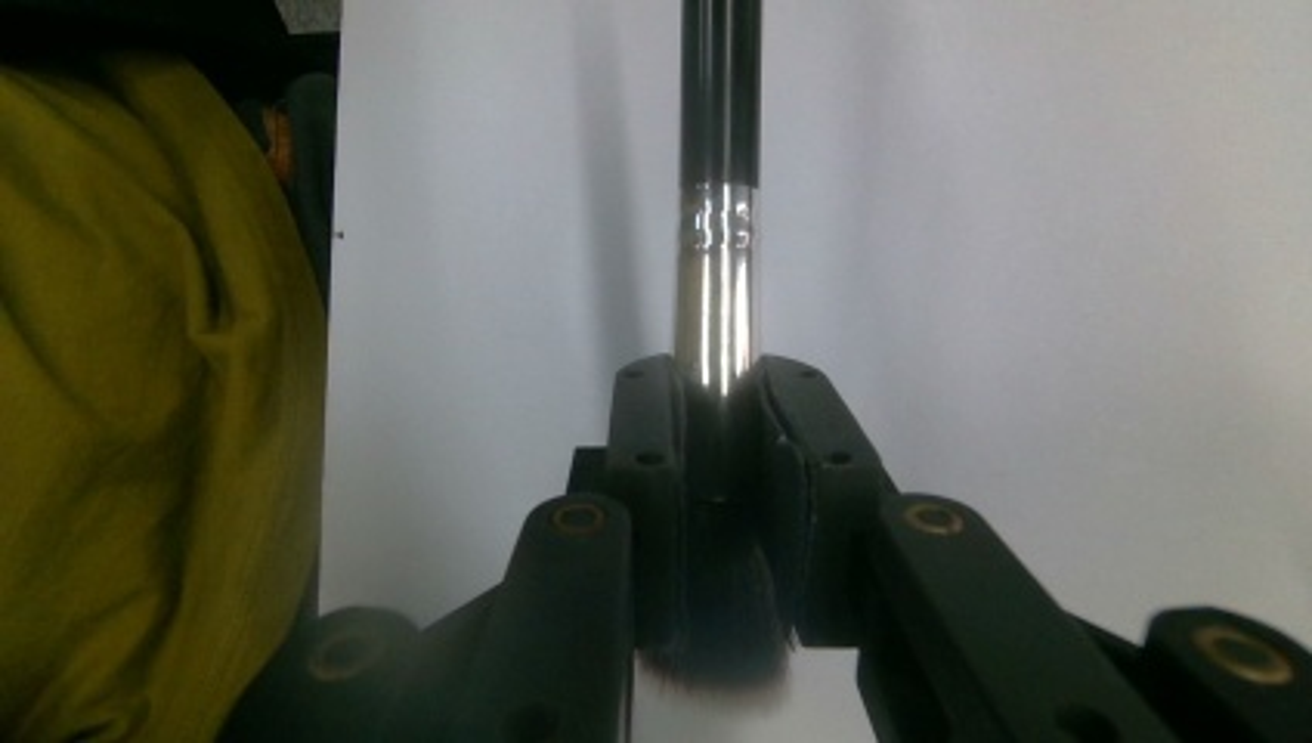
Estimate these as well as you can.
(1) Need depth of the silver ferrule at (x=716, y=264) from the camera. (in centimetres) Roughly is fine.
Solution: That's 8 cm.
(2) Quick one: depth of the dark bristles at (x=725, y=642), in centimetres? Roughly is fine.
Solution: Estimated at 8 cm.
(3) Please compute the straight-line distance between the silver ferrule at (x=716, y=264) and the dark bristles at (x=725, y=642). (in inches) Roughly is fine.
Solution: About 2 in, straight-line.
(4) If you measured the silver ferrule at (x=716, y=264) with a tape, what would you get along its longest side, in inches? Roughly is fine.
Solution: 1 in or so.
